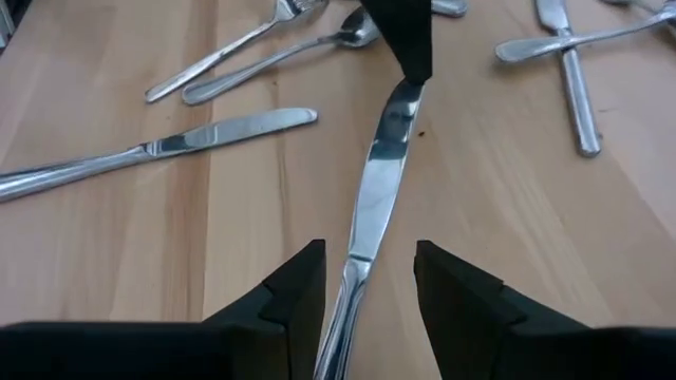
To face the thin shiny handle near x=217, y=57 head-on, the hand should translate 0.10 metres to the left and 0.06 metres up.
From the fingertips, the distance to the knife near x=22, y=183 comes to 0.23 metres.
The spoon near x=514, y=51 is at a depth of 0.23 metres.
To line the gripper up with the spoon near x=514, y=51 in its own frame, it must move 0.06 metres up.
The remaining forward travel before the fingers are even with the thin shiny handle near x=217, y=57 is 0.18 metres.
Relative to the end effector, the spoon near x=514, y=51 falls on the right.
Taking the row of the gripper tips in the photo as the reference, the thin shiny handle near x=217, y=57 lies above it.
